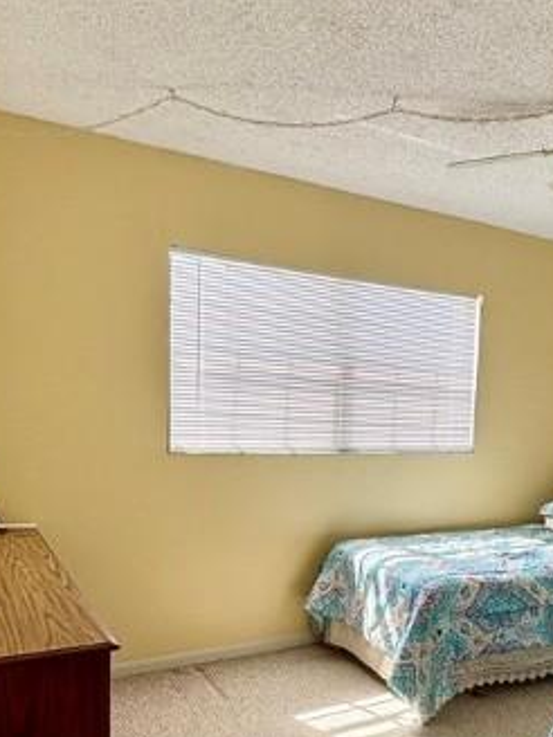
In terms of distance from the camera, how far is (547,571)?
3.19m

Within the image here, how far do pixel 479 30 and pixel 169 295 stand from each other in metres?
1.87

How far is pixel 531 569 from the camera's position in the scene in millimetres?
3201

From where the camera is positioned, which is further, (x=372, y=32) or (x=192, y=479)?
(x=192, y=479)

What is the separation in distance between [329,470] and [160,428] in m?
0.93

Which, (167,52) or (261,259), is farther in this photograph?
(261,259)

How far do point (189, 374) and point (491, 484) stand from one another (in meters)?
1.99

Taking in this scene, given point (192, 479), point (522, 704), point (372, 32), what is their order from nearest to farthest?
point (372, 32)
point (522, 704)
point (192, 479)

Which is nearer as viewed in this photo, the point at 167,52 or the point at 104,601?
the point at 167,52

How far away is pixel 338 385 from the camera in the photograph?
12.9 ft

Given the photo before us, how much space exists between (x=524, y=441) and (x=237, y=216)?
7.28ft

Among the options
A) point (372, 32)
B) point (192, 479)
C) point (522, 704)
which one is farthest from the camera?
point (192, 479)

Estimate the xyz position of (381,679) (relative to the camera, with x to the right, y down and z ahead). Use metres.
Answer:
(0.50, 1.52, 3.32)

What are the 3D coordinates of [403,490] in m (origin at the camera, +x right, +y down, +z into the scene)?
(0.74, 0.73, 4.10)

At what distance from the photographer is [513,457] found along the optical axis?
440 centimetres

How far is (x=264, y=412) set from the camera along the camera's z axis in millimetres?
3763

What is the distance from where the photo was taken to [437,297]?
13.8 ft

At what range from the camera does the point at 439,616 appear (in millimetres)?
2928

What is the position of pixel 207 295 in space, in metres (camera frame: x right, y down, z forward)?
(-0.29, -0.31, 3.66)

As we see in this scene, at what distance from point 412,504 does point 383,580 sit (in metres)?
0.96

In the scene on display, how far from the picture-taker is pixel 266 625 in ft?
12.2

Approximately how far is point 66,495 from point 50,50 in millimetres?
1731

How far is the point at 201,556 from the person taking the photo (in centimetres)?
360
